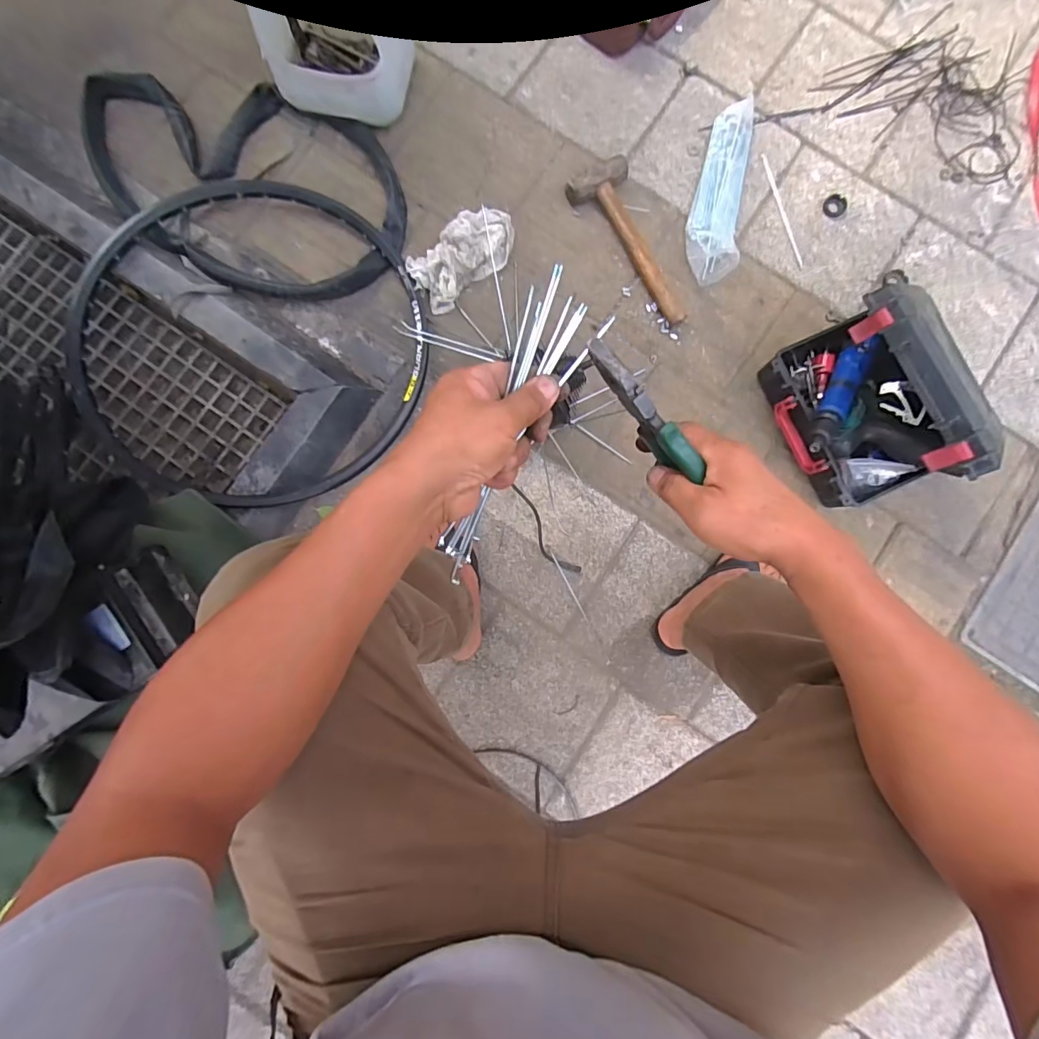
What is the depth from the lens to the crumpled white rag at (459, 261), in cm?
85.0
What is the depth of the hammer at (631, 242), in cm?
85.9
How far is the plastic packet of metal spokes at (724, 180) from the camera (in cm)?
87.0
